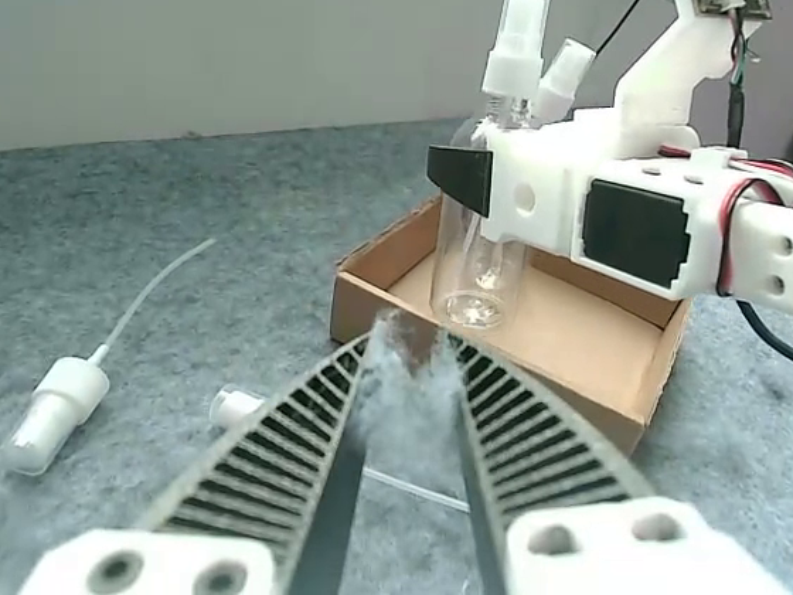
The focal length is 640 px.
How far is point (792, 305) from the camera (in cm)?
15.1
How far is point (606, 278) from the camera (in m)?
0.399
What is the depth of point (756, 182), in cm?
16.2
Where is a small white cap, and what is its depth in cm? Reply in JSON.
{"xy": [513, 63], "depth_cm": 25.6}
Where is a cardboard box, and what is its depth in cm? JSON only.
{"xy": [592, 336], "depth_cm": 37.1}
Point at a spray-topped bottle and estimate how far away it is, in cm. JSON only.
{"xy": [476, 286], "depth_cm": 30.1}
